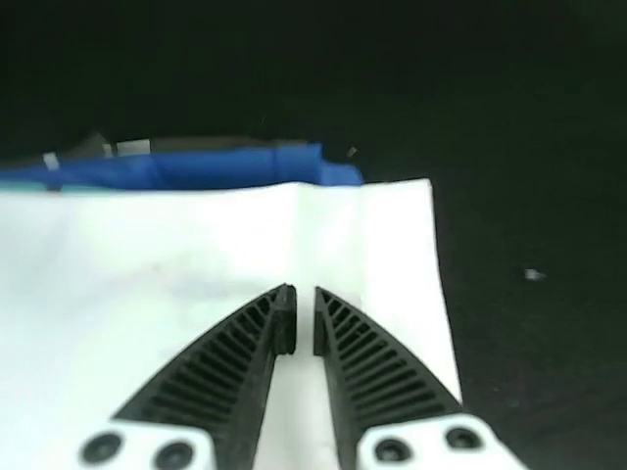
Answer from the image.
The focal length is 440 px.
Depth estimate for the surface at (377, 166), please. Give it in cm. 24.3
The surface at (61, 113) is how far from the camera (cm)? 20.7
What's the camera's distance to the surface at (153, 417) (cm)? 8.1
How much distance lies between the surface at (432, 159) and the surface at (409, 35), point to point (cm)? 7.8
How much distance separates the camera from the surface at (409, 35) (cm)? 26.6
Which of these is closer to the viewer: the surface at (582, 16) or the surface at (432, 159)? surface at (432, 159)
How much distance lies between the surface at (377, 166) and the surface at (582, 16), point to point (cm)? 20.1
